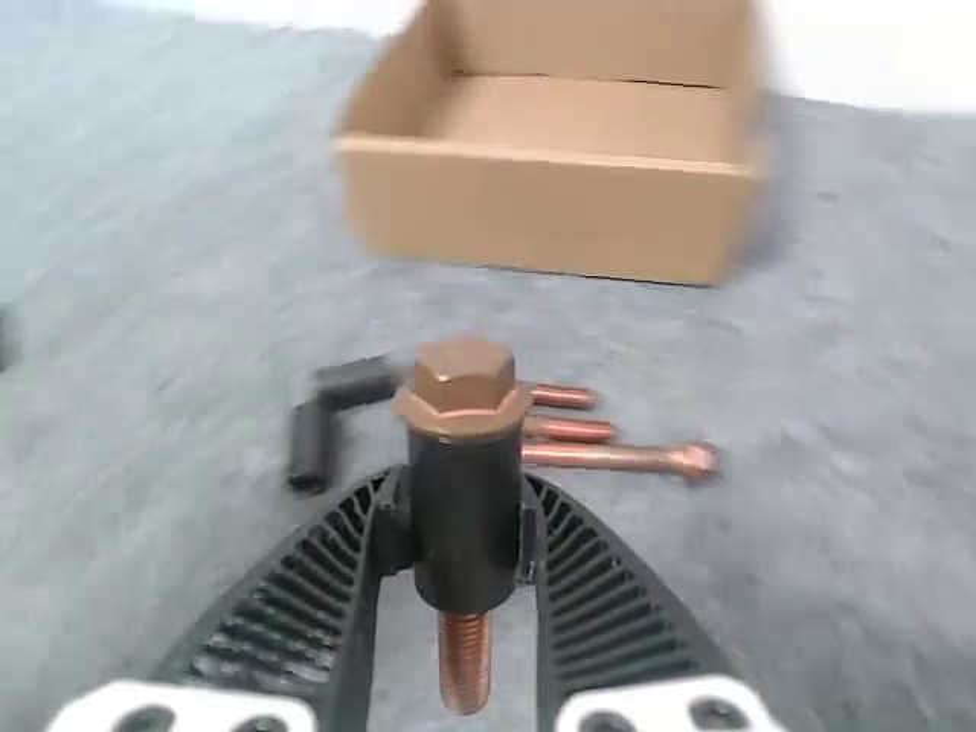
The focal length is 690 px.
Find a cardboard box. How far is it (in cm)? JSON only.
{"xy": [554, 136], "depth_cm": 42.0}
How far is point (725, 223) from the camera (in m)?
0.301
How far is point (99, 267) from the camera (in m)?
0.366
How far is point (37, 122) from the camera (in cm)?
45.7
